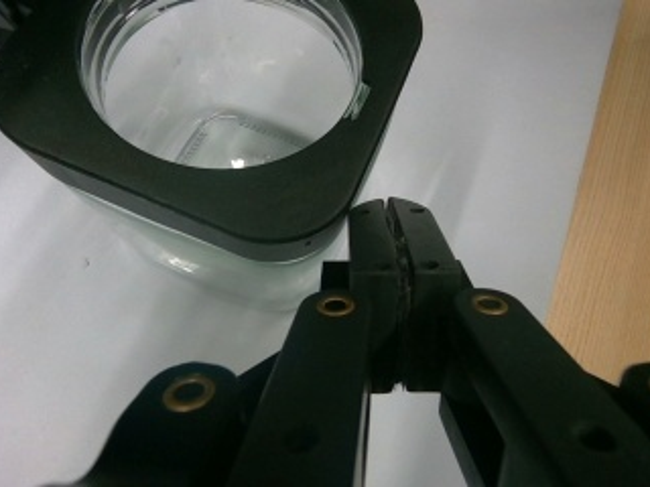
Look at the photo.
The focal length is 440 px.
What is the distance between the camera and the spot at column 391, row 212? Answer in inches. 3.5 in
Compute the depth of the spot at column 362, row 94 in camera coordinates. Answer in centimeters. 9.2 cm
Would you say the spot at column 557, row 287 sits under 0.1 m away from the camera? no
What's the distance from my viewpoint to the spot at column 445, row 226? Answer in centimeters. 17.5 cm
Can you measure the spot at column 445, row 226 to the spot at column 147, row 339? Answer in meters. 0.117 m
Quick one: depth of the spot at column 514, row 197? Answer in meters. 0.182 m
